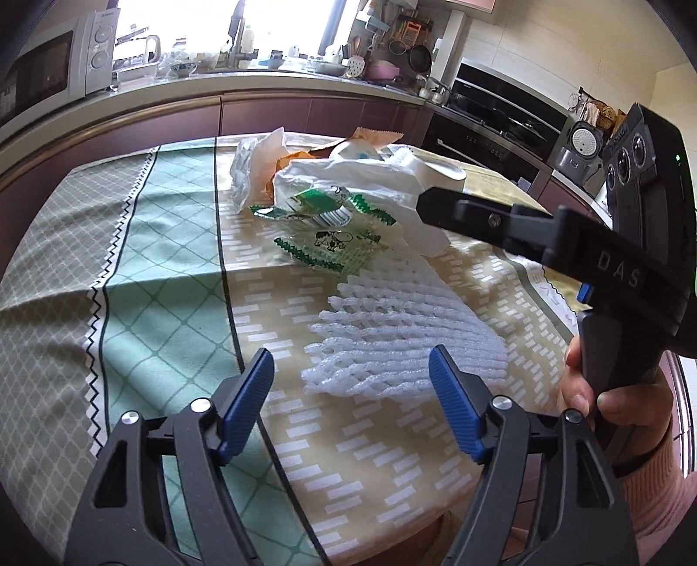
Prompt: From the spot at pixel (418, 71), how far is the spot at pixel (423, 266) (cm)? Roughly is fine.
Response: 226 centimetres

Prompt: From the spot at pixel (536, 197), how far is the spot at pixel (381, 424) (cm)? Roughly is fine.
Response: 174 centimetres

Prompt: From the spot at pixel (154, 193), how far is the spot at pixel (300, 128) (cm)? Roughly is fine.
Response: 73 centimetres

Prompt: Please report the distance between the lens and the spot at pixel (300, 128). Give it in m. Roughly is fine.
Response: 0.79 metres

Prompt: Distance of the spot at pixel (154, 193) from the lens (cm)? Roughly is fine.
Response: 20 centimetres

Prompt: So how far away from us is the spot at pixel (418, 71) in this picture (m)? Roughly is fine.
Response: 1.62 metres

